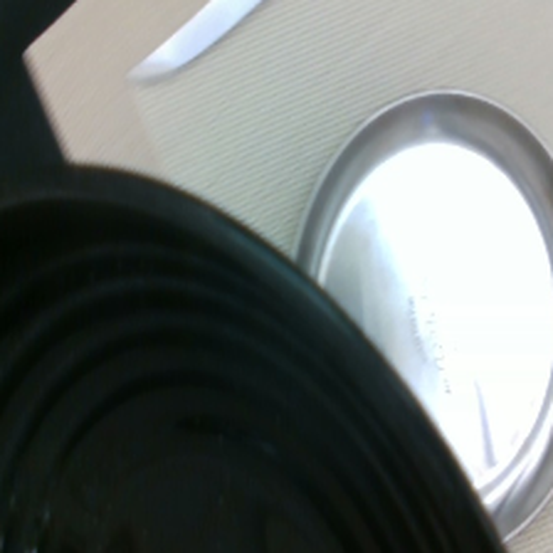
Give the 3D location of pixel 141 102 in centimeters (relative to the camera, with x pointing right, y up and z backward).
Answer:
(-8.3, 6.8, -35.3)

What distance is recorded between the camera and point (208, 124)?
1.158ft

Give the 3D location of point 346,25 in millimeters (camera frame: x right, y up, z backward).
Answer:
(35, 97, -351)

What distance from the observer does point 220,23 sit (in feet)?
1.15

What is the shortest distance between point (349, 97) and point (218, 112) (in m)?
0.08

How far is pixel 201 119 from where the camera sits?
353 mm

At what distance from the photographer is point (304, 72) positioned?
1.154 feet

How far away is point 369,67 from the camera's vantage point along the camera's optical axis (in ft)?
1.15

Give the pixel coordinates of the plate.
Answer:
(433, 285)

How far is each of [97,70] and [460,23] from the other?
0.687ft

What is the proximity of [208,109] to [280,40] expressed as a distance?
0.162 ft

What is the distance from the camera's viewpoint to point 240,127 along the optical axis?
13.88 inches

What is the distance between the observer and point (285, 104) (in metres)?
0.35

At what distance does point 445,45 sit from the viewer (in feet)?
1.15
